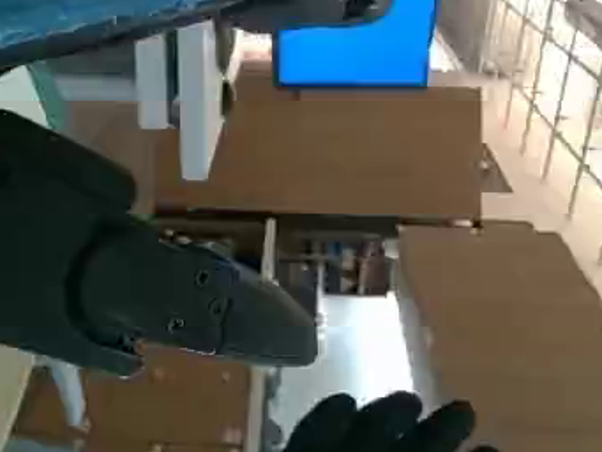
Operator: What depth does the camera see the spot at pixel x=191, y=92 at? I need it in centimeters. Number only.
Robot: 143
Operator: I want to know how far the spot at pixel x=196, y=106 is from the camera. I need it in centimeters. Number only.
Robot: 145
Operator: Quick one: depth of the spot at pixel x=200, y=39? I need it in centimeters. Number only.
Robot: 137
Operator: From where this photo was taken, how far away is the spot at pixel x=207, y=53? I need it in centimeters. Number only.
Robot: 142
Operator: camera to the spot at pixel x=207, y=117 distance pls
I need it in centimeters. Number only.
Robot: 148
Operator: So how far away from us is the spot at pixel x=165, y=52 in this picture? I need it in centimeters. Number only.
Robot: 139
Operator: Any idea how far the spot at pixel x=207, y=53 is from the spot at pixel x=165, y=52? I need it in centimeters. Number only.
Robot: 9
